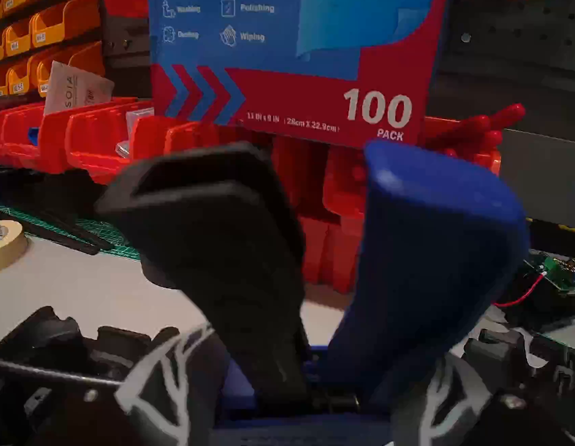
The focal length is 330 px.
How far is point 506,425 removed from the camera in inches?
2.46

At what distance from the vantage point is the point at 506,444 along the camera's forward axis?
0.190ft

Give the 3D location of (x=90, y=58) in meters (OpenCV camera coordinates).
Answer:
(-0.294, -0.248, 0.467)

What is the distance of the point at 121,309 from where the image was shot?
0.284 metres

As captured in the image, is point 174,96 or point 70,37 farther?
point 70,37

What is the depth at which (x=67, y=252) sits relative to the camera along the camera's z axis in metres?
0.374

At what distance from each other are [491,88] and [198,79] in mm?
285

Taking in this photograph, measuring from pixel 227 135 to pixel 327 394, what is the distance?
0.261 meters

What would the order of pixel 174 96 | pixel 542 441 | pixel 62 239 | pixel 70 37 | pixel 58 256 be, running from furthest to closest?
pixel 70 37, pixel 62 239, pixel 58 256, pixel 174 96, pixel 542 441

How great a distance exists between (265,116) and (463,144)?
0.424 ft

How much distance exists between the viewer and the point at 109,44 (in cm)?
48.3

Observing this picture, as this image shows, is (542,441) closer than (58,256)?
Yes

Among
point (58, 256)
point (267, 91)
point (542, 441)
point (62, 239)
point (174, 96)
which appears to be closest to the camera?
point (542, 441)

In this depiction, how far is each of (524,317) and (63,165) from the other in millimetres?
515

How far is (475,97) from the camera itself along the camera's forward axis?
32.4cm

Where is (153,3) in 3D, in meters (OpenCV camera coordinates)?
(-0.086, -0.141, 0.200)

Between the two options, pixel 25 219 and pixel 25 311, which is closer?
pixel 25 311

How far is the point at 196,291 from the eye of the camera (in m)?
0.066

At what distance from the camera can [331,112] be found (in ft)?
0.614

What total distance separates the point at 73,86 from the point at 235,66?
13.00 inches

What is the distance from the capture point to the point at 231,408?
98 millimetres

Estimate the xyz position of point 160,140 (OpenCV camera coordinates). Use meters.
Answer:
(-0.119, -0.078, 0.311)
